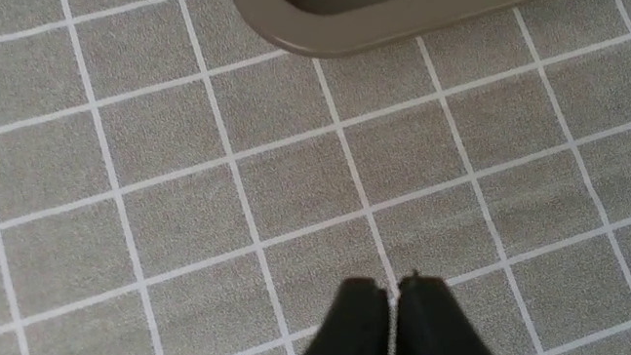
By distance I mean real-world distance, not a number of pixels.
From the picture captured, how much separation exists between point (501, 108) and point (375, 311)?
0.961ft

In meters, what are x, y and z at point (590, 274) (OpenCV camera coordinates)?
(0.116, 0.041, 0.367)

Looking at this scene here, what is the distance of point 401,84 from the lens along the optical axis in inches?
15.12

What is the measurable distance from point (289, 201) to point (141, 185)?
61mm

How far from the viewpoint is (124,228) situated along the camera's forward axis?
0.36m

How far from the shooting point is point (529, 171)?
0.38 metres

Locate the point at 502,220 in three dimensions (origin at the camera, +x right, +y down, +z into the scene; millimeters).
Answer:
(79, 19, 371)

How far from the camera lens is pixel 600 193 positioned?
37.5cm

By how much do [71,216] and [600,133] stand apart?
22.7 centimetres

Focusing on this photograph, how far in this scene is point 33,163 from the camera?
37.0 centimetres

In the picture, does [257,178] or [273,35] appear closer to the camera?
[273,35]

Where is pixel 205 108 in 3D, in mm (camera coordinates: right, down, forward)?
(-47, -29, 378)

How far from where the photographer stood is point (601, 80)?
1.273 feet

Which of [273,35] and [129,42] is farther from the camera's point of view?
[129,42]

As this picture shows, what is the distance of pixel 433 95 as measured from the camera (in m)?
0.38

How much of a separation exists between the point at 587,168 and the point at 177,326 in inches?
7.26

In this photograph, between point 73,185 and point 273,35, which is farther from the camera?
point 73,185

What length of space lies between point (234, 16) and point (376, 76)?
0.07 m

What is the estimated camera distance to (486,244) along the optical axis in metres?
0.37

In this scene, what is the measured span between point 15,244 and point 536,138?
8.68 inches

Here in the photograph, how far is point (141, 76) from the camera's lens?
38.1cm
